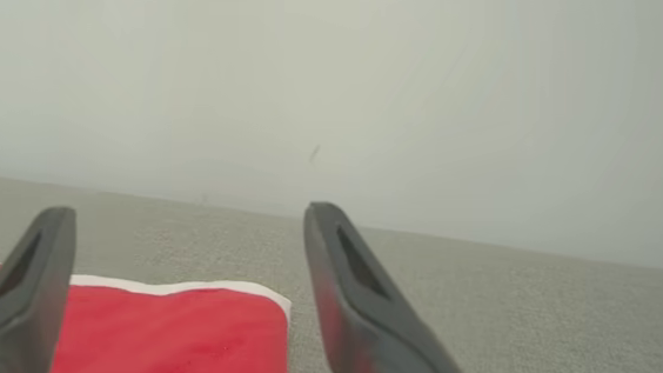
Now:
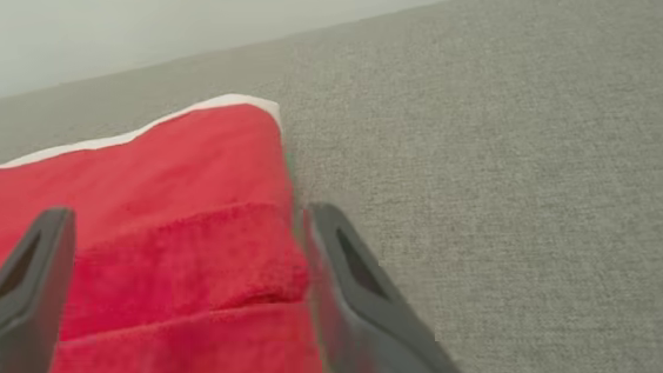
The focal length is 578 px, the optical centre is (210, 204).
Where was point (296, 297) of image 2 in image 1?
out of view
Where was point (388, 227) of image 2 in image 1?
out of view
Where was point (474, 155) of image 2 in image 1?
out of view
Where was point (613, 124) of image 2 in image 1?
out of view
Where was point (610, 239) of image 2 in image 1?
out of view
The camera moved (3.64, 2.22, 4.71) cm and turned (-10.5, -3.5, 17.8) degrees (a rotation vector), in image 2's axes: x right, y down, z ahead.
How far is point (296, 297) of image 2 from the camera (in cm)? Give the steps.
Same point in image 1: out of view, so can't triangulate
Depth by eye: about 16.6 cm
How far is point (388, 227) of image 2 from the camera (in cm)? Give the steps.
Same point in image 1: out of view, so can't triangulate
Depth by eye: about 21.4 cm
